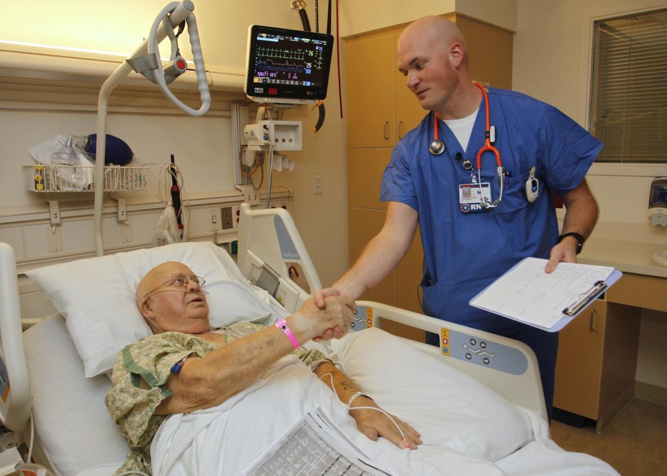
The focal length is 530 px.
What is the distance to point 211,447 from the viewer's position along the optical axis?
4.09ft

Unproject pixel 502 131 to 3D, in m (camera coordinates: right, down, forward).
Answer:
(0.53, -0.33, 1.65)

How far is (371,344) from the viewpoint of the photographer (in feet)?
5.35

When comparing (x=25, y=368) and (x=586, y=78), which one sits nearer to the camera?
(x=25, y=368)

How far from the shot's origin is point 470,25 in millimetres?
2893

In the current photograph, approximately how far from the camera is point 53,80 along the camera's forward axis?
2.07 meters

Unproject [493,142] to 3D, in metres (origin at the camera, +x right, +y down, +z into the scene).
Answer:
(0.50, -0.30, 1.64)

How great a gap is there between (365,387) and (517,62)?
2526mm

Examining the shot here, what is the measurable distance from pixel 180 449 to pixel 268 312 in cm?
72

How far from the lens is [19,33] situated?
2.06m

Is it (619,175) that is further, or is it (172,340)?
(619,175)

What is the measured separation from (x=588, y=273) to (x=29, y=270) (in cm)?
188

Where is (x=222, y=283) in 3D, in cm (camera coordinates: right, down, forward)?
(-41, 17, 193)

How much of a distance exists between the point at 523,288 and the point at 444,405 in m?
0.37

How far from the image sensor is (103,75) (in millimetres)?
2102

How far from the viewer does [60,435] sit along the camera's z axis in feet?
4.71

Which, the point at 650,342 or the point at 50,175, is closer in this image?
the point at 50,175

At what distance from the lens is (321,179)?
330 cm

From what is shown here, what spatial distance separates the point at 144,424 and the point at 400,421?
65 cm

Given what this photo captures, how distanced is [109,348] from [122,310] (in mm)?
153

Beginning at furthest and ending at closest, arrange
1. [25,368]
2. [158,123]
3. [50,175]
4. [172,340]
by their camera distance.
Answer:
[158,123]
[50,175]
[172,340]
[25,368]

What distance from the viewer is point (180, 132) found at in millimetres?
2592

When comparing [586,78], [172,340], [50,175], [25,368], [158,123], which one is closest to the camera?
[25,368]
